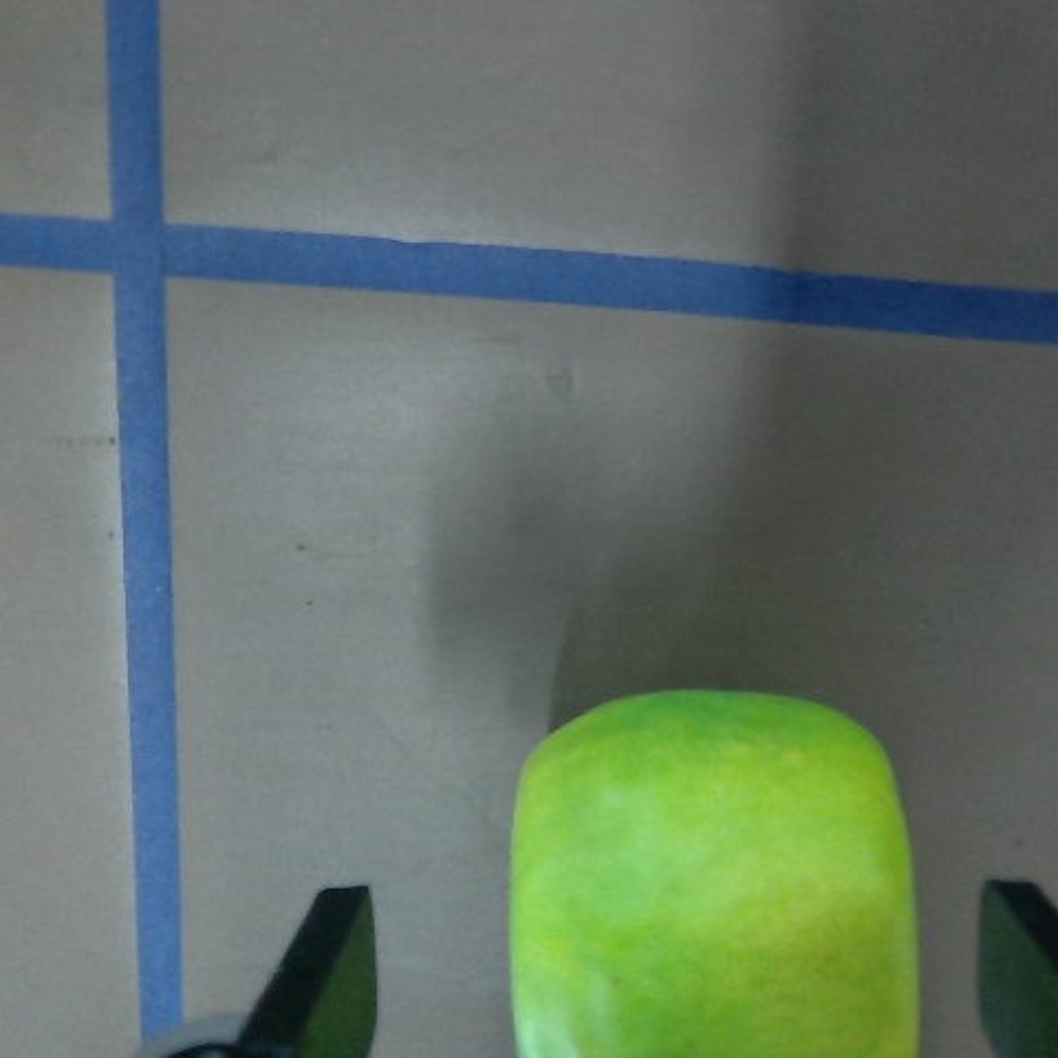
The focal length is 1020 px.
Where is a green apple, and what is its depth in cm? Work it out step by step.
Position in the image: (713, 904)
Opposite edges: (512, 875), (911, 875)
Span in the image = 911 - 512 = 399 px
Real span ≈ 6.6 cm
Depth = focal length · real span / span in the image = 1020 · 6.6 / 399 = 16.9 cm
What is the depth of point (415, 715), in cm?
21.9
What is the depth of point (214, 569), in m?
0.211
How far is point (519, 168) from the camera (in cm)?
19.1
